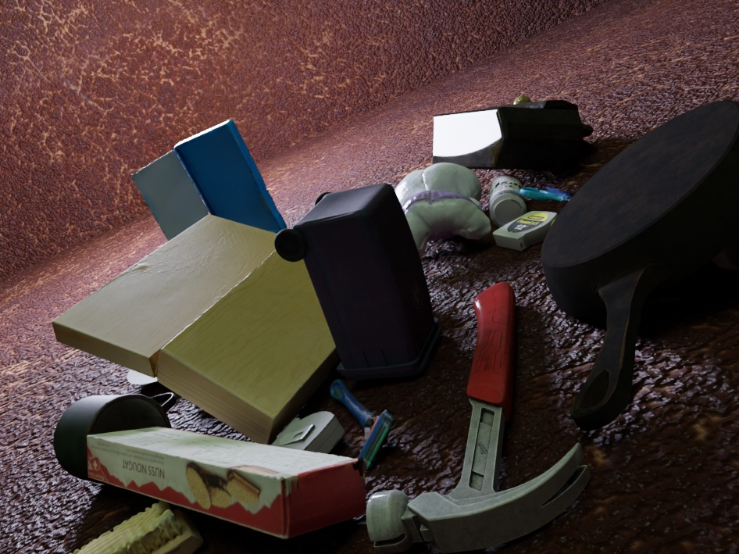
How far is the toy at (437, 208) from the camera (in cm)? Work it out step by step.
Edge pixels: (445, 162), (466, 238)
Physical span ≈ 10.2 cm
Span in pixels = sqrt((466 - 445)^2 + (238 - 162)^2) = 79 px
Focal length ≈ 720 px
Distance = focal length * physical span / span in pixels = 720 * 10.2 / 79 = 93.0 cm
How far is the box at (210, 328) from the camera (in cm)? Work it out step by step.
Edge pixels: (119, 274), (325, 378)
Physical span ≈ 23.7 cm
Span in pixels = sqrt((325 - 119)^2 + (378 - 274)^2) = 231 px
Distance = focal length * physical span / span in pixels = 720 * 23.7 / 231 = 73.9 cm
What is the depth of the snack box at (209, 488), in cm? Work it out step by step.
Edge pixels: (88, 460), (365, 505)
Physical span ≈ 21.5 cm
Span in pixels = sqrt((365 - 88)^2 + (505 - 460)^2) = 281 px
Distance = focal length * physical span / span in pixels = 720 * 21.5 / 281 = 55.1 cm
